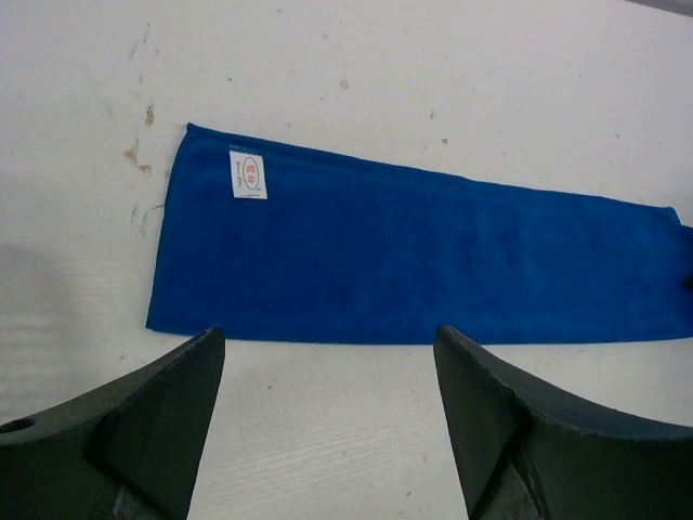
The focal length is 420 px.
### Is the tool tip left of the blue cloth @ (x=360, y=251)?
yes

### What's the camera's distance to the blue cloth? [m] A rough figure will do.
0.35 metres

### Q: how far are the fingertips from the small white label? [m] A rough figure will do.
0.22 metres

